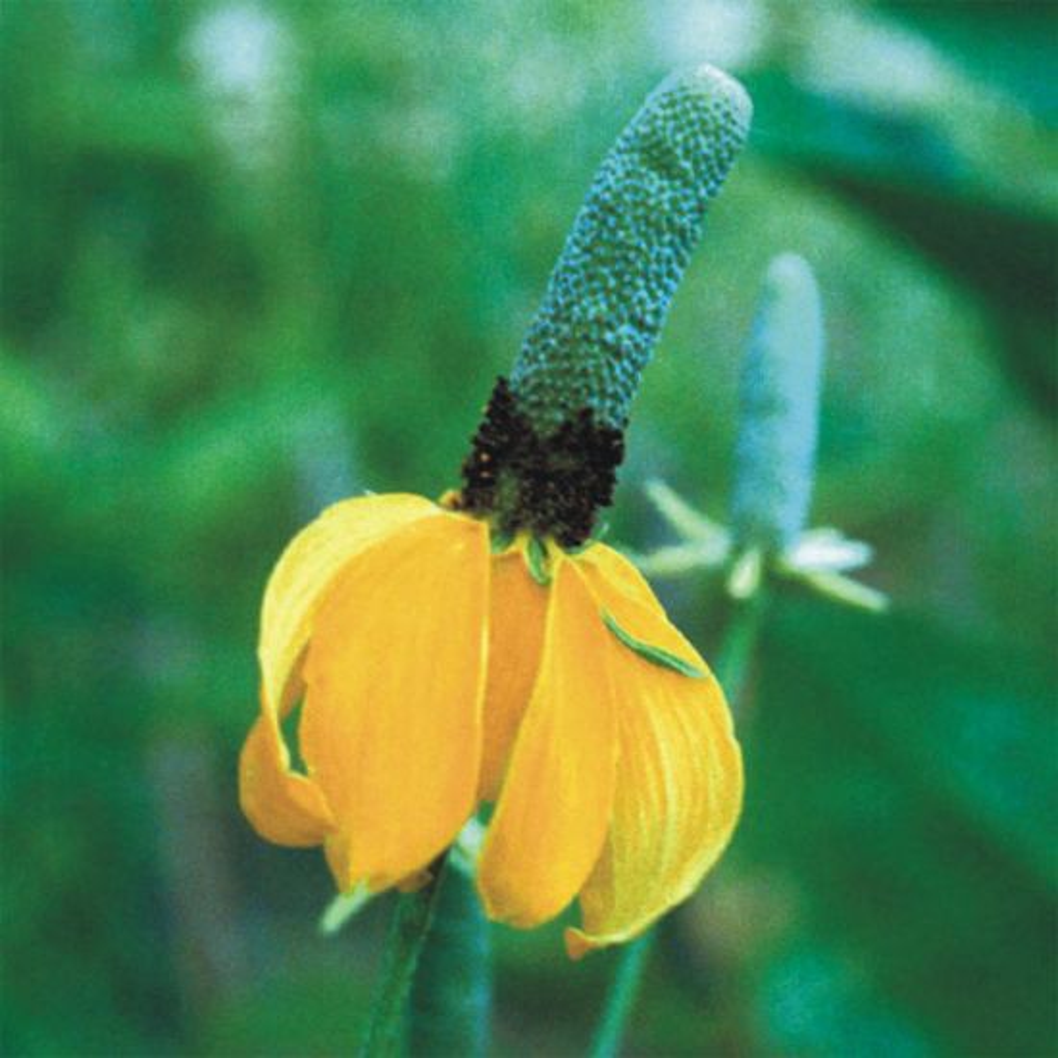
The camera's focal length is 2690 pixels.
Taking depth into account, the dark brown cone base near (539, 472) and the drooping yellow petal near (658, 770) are 24 millimetres apart.
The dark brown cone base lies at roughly 182 millimetres from the camera.
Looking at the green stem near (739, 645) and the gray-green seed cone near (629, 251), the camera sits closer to the gray-green seed cone.
